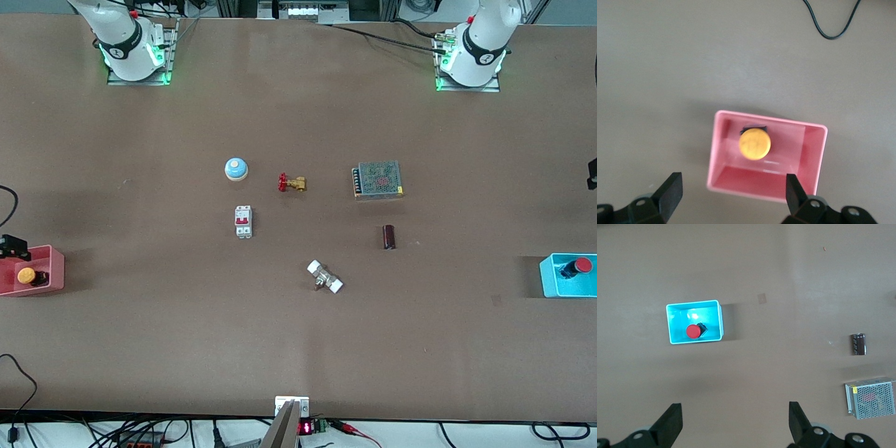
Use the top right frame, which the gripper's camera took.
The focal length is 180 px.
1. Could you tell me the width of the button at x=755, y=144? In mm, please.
Roughly 40 mm.
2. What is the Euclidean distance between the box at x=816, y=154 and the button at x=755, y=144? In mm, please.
Roughly 91 mm.
